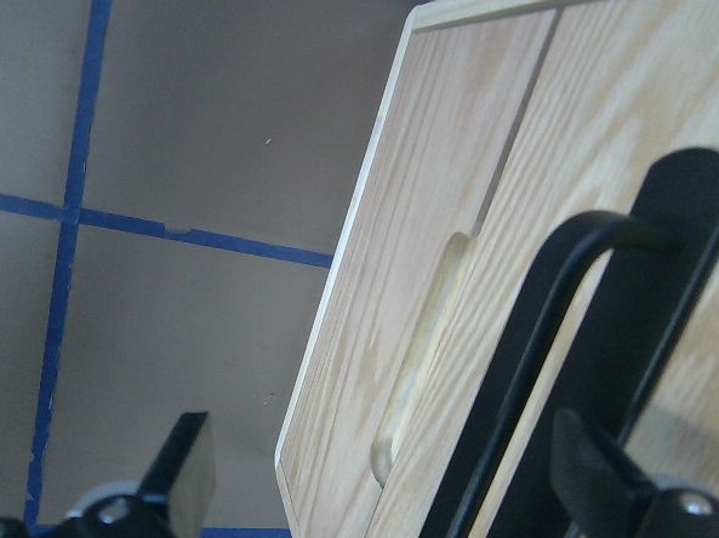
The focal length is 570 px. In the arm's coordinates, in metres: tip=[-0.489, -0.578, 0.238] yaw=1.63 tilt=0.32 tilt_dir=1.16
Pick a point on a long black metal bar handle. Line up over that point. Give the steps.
Long black metal bar handle: pixel (491, 401)
Spot straight below the gripper: (264, 230)
Error right in the picture ≈ 0.024 m
Error up in the picture ≈ 0.013 m (as if seen from straight overhead; perspective puts the point's pixel below the landing spot)
Picture right, in the arm's axes = (cos(yaw), sin(yaw)) = (cos(1.63), sin(1.63)) = (-0.059, 0.998)
Picture up, in the arm's axes = (-sin(yaw), cos(yaw)) = (-0.998, -0.059)
Move = error right × picture right + error up × picture up = 0.024 × (-0.059, 0.998) + 0.013 × (-0.998, -0.059) = (-0.014, 0.023) m
Target = tip + move = (-0.489, -0.578) + (-0.014, 0.023) = (-0.503, -0.555) m
Length of the move = √((-0.014)² + 0.023²) = 0.027 m
Lined up to begin with (within 0.02 m)? 0.027 ≥ 0.02, so no
